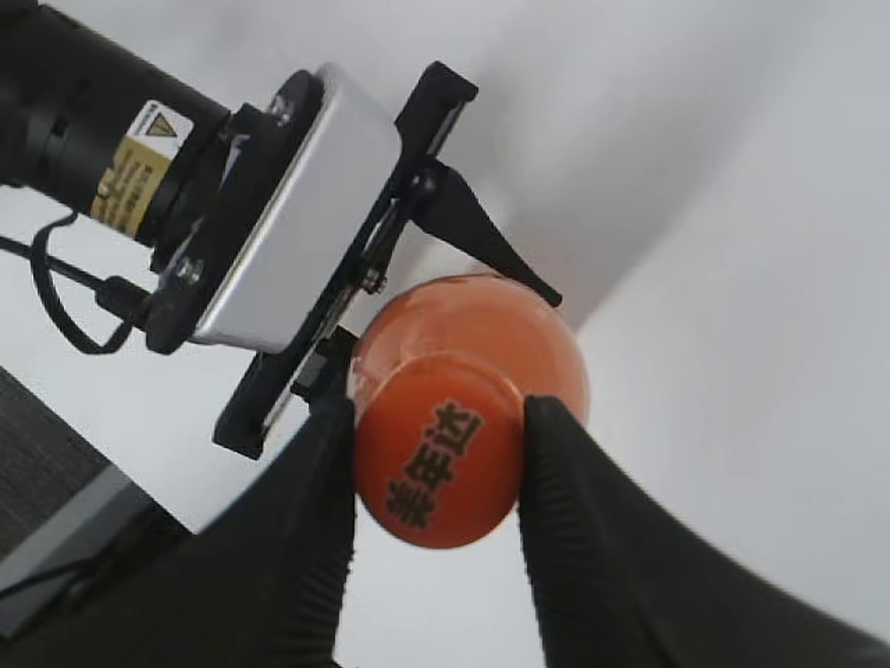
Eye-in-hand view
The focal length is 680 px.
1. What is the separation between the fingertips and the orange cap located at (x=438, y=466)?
1.1 cm
